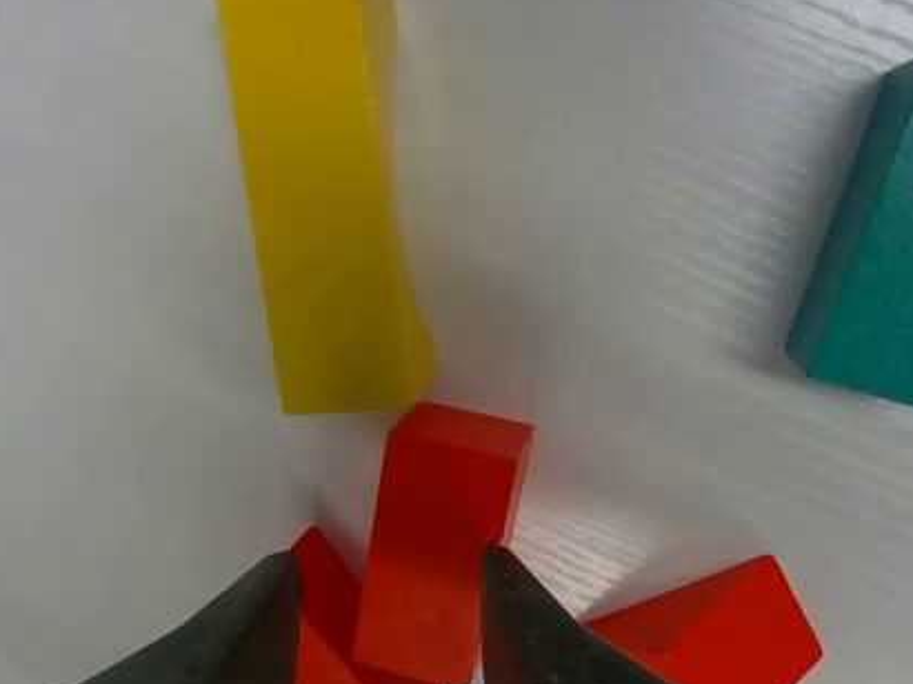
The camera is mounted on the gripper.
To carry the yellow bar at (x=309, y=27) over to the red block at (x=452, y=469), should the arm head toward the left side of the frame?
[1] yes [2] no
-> [2] no
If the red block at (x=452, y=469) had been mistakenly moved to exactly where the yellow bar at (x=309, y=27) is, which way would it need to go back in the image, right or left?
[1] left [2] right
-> [2] right
